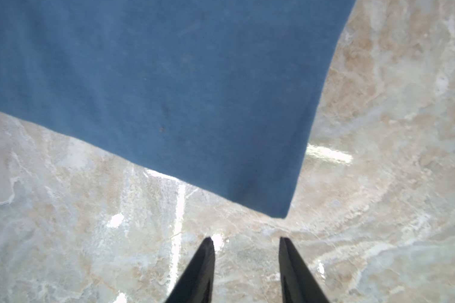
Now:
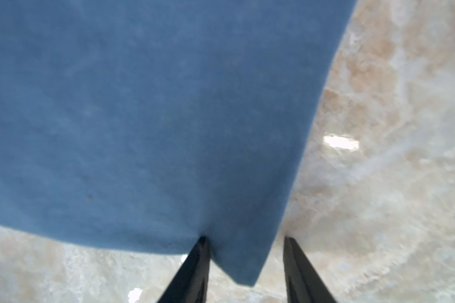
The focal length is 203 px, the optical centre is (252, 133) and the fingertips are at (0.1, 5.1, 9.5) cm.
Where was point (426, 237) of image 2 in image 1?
[394, 180]
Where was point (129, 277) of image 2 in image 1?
[170, 210]
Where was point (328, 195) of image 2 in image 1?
[327, 145]
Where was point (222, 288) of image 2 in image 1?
[243, 222]
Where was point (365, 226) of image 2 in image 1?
[352, 170]
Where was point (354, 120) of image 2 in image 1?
[346, 90]
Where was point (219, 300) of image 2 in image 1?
[239, 233]
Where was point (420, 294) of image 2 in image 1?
[391, 228]
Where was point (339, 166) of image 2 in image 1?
[336, 123]
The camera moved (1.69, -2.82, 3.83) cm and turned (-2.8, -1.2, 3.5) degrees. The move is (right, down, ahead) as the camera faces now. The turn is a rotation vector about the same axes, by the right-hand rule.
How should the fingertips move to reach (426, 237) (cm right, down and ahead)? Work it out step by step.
Match in image 1: (394, 180)
Lens distortion: small
With the camera's turn undone = (394, 180) rotated by (2.8, 1.2, -3.5) degrees = (401, 161)
Shift in y = 161 - 237 = -76 px
Pixels from centre = 161 - 133 = 28 px
Depth = (focal length * move down - pixels from centre * move ahead) / shift = (203 * (-2.82) - 28 * 3.83) / (-76) = (-572.46 - 107.24) / (-76) = -679.7 / (-76) = 8.9 cm
Right of the camera ~ 7.7 cm
Down from the camera ~ 4.3 cm
From the fingertips = (right, down, depth) - fingertips = (7.7, 4.3, 8.9) - (0.1, 5.1, 9.5) = (7.6, -0.8, -0.6) cm
Would the fingertips close on that exact spot? no
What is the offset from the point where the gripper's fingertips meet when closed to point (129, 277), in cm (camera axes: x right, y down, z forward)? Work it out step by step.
Match in image 1: (170, 210)
Lens distortion: small
With the camera's turn undone = (170, 210) rotated by (2.8, 1.2, -3.5) degrees = (181, 203)
Shift in y = 203 - 277 = -74 px
Pixels from centre = 203 - 133 = 70 px
Depth = (focal length * move down - pixels from centre * move ahead) / shift = (203 * (-2.82) - 70 * 3.83) / (-74) = (-572.46 - 268.1) / (-74) = -840.56 / (-74) = 11.4 cm
Right of the camera ~ -6.9 cm
Down from the camera ~ 7.6 cm
From the fingertips = (right, down, depth) - fingertips = (-6.9, 7.6, 11.4) - (0.1, 5.1, 9.5) = (-7.0, 2.5, 1.9) cm
Would the fingertips close on that exact spot? no
